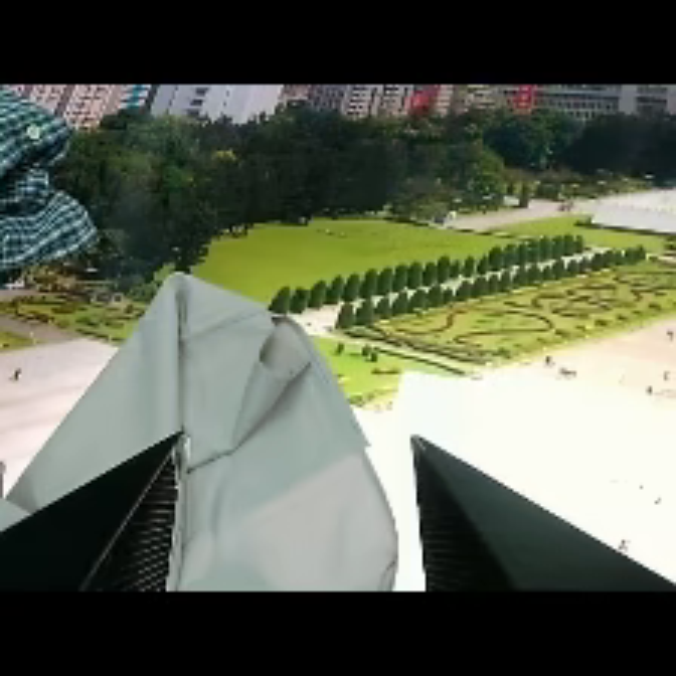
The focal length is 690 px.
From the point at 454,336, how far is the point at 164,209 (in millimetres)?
284

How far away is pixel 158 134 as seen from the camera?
642 mm

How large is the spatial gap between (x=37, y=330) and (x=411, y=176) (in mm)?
350

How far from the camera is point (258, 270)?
58.5cm

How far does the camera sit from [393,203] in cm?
57.2

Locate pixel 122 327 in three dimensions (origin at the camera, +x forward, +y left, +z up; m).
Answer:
(0.596, 0.148, 0.041)

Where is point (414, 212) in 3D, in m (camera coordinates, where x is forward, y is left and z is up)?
(0.564, -0.099, 0.133)

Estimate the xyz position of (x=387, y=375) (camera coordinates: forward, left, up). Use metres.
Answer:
(0.529, -0.072, 0.000)

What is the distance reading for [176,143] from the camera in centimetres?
63.6

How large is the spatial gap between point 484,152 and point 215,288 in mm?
246

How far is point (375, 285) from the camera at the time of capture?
0.556m

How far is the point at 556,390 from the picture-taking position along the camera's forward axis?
1.631 ft

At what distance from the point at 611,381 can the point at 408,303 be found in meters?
0.157

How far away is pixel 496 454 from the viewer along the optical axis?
0.490 metres

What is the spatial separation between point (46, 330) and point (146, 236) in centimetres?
12.1

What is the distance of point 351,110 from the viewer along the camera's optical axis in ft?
1.997

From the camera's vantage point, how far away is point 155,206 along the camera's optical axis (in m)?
0.626

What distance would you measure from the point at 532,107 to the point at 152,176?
333 mm
